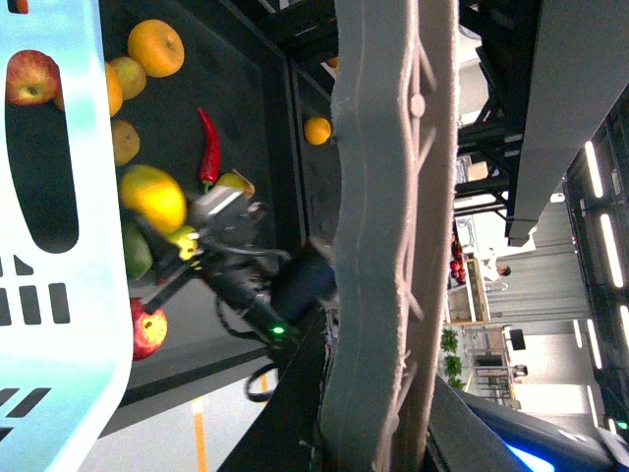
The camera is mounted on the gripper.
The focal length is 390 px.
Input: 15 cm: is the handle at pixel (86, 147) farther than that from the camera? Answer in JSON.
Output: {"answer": true}
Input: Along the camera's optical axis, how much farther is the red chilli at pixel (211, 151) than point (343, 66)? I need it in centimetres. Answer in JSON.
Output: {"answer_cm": 67.6}
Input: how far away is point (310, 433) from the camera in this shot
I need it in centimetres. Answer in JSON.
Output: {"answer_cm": 6.0}
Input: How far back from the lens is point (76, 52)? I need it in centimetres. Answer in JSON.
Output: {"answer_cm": 20.4}
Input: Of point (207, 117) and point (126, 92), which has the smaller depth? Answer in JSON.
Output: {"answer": "point (126, 92)"}
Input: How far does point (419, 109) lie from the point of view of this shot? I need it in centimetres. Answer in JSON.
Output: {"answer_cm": 6.0}
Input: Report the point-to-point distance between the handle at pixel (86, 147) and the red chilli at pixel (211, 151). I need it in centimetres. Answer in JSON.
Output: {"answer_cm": 54.2}
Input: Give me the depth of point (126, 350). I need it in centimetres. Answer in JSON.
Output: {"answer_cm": 23.2}
